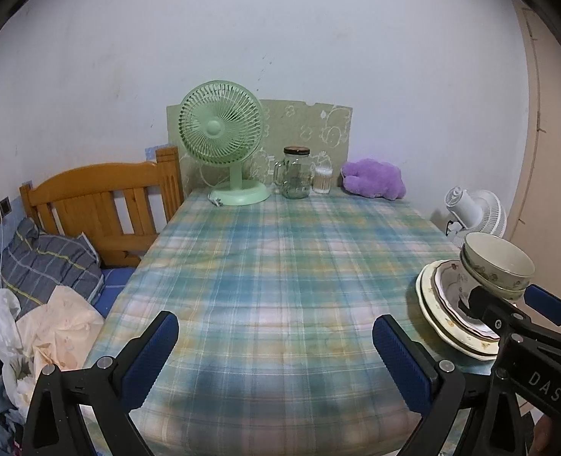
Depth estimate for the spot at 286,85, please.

roughly 0.62 metres

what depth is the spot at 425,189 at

roughly 0.80 metres

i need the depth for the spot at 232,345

roughly 0.24 metres

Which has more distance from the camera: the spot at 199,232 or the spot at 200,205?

the spot at 200,205

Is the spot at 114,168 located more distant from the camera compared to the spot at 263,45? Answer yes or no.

yes

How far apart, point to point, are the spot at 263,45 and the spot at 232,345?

roughly 0.75 metres

